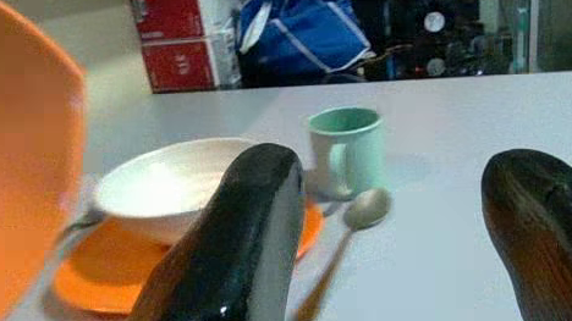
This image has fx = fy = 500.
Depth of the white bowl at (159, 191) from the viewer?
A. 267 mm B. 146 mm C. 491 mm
C. 491 mm
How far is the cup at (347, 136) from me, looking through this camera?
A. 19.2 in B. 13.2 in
A. 19.2 in
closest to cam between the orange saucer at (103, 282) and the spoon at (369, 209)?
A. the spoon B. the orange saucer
B. the orange saucer
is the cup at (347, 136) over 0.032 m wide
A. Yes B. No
A. Yes
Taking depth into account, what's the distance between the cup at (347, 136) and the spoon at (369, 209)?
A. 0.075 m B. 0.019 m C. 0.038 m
A. 0.075 m
